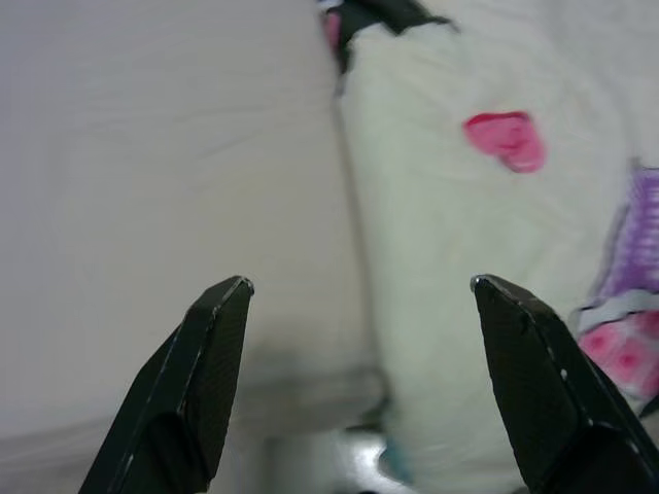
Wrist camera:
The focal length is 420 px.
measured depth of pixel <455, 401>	31.1 centimetres.
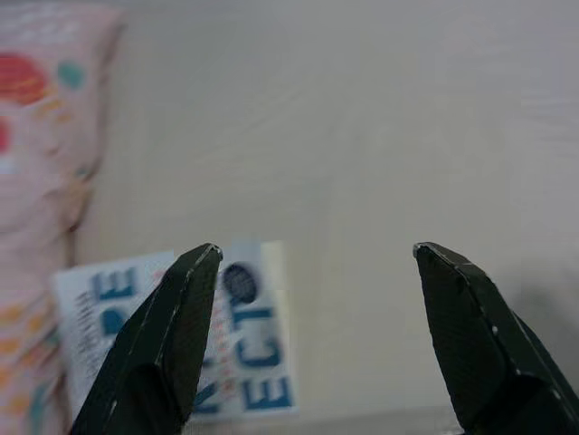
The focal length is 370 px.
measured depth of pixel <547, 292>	31.6 centimetres.
